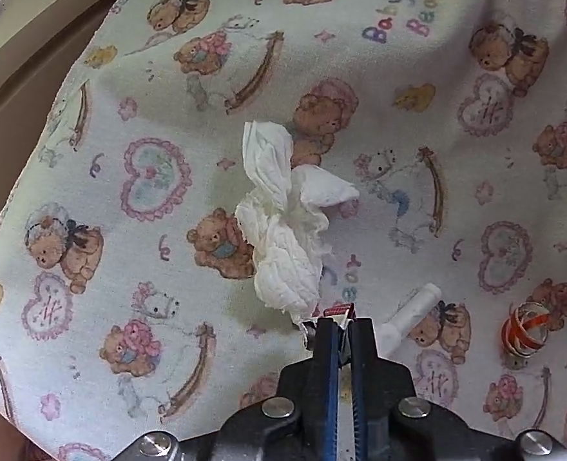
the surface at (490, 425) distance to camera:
15.0 centimetres
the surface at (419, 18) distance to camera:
13.6 centimetres
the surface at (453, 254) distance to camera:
17.3 centimetres
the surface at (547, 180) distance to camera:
15.6 centimetres
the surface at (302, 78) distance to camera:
15.0 centimetres
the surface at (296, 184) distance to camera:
16.0 centimetres
